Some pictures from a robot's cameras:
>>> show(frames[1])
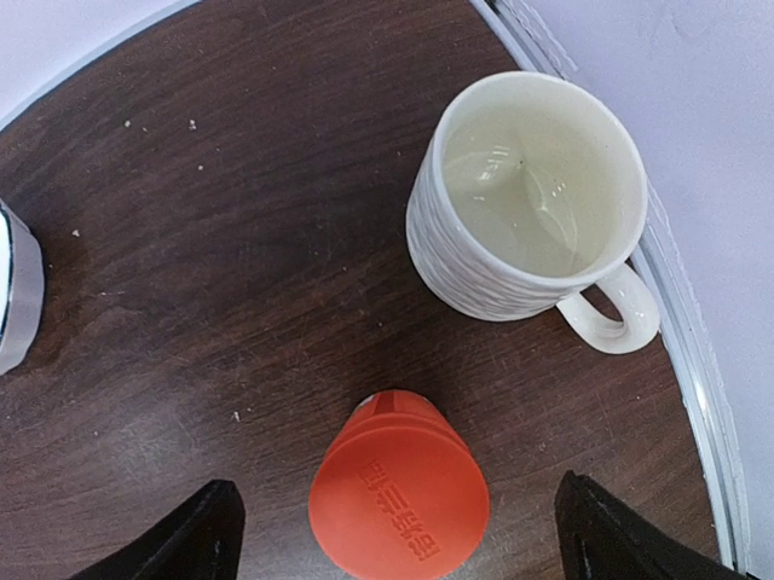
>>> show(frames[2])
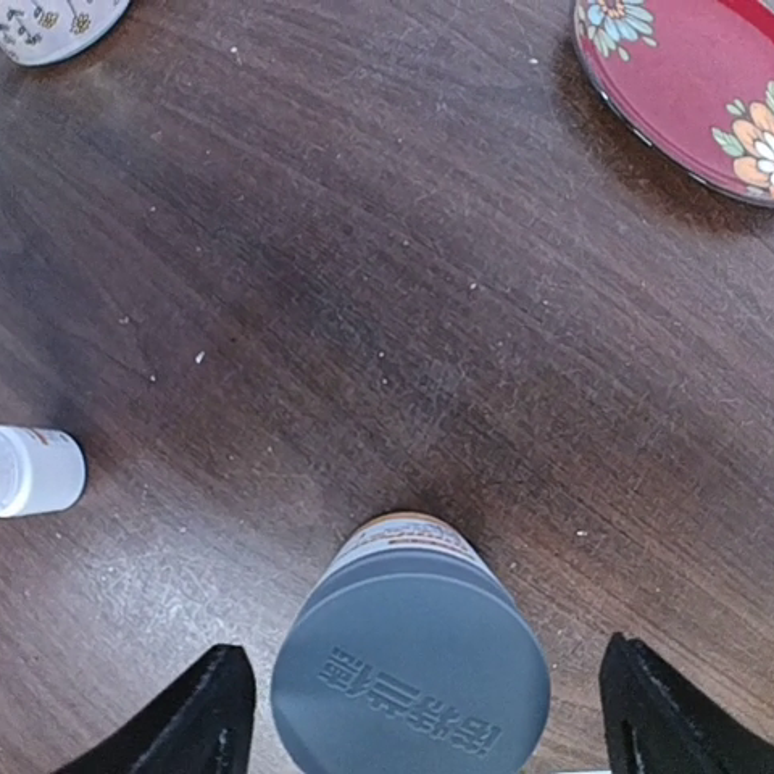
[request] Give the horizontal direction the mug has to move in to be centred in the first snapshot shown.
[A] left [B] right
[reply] [A]
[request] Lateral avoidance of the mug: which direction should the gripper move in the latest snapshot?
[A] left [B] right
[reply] [B]
